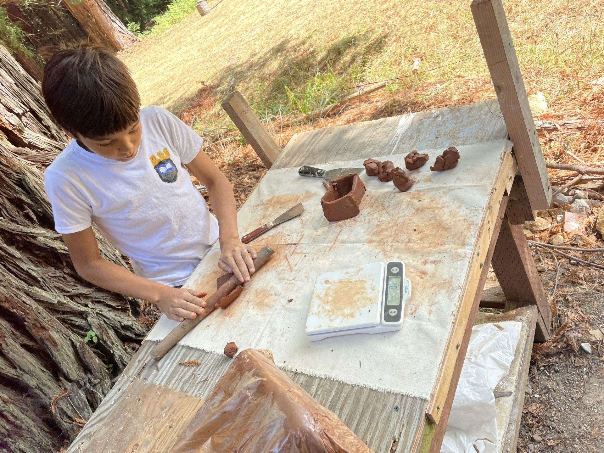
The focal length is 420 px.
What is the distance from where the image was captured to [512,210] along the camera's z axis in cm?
194

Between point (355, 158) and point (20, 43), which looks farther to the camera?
point (20, 43)

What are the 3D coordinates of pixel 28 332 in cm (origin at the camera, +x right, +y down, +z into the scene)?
(-135, 52, 209)

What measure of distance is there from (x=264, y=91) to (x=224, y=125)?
81 cm

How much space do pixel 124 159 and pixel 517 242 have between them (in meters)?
1.84

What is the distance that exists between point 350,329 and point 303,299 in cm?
26

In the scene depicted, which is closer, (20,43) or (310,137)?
(310,137)

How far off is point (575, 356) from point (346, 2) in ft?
21.4

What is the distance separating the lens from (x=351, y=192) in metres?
1.63

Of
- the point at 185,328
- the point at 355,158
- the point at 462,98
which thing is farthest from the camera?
the point at 462,98

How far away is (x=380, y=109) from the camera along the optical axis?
166 inches

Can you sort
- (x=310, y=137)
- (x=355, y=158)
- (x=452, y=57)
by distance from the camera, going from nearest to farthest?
(x=355, y=158) < (x=310, y=137) < (x=452, y=57)

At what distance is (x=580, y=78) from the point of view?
11.5 ft

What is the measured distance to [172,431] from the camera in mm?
1216

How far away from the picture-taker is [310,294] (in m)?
1.40

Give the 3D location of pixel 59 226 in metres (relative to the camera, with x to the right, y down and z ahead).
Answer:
(-0.94, 0.00, 1.64)

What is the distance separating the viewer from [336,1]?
23.7 ft

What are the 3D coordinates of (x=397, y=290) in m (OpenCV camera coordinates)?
(0.28, 0.18, 1.22)

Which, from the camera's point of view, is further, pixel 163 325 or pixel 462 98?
pixel 462 98

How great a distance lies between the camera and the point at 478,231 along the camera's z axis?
4.39ft

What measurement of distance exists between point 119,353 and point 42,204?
0.94 meters

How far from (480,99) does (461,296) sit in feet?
9.40

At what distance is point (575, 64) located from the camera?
3643 mm
